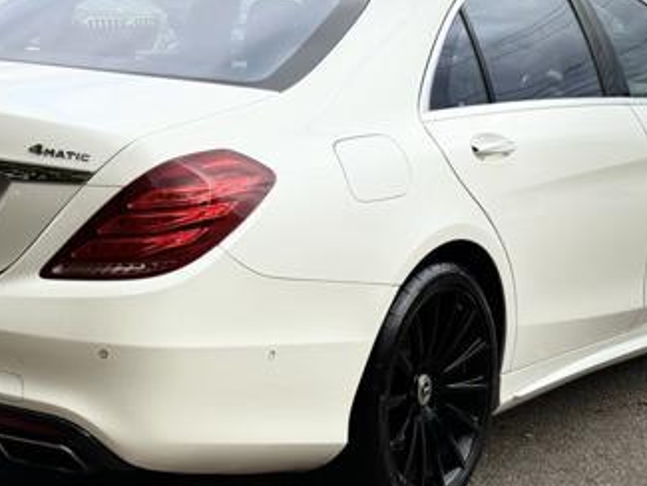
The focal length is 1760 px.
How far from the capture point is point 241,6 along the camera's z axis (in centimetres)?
484

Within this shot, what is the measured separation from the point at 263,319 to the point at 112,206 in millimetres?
446

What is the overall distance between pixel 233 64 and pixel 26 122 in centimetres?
72

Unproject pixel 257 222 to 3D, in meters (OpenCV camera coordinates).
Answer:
(-0.15, -0.05, 4.05)

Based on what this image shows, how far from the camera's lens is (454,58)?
5013mm

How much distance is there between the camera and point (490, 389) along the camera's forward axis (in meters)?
4.98

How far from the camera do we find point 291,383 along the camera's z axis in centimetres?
416

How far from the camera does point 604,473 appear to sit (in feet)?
17.8

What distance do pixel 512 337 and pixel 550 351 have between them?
302 millimetres

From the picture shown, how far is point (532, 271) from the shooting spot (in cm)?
513

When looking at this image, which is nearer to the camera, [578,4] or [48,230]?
[48,230]

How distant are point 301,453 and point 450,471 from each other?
760 mm

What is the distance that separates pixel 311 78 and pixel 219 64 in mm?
248

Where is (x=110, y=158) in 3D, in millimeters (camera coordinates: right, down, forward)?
(-478, -190, 3937)

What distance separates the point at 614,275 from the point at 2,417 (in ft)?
7.65

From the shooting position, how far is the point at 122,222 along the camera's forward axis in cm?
392

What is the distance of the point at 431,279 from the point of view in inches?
181

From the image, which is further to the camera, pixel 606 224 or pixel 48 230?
pixel 606 224

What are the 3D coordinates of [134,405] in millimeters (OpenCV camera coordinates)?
(-421, 361, 3913)

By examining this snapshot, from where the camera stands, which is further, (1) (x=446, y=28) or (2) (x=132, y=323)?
(1) (x=446, y=28)

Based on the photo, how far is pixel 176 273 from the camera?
155 inches
